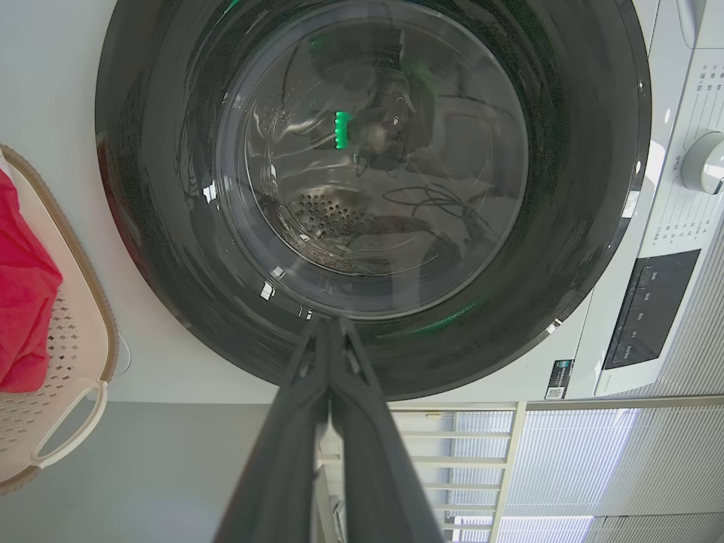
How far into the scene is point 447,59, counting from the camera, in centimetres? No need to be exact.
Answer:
30 centimetres
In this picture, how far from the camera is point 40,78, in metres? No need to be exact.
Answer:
0.29 metres
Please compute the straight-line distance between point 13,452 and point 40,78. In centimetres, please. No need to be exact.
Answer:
34 centimetres
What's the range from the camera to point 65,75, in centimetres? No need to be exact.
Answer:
29 centimetres
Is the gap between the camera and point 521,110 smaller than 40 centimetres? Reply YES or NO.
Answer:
YES
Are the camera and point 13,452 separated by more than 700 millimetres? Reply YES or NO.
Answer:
NO
